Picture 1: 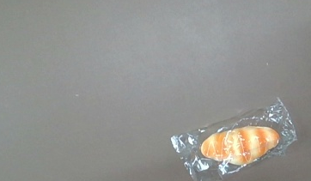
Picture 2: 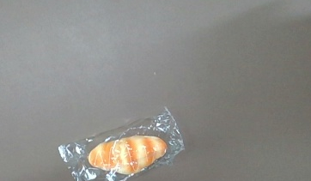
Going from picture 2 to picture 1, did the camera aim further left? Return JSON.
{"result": "yes"}
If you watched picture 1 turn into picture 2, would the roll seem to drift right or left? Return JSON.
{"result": "left"}
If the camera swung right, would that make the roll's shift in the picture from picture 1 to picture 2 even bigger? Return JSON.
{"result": "yes"}
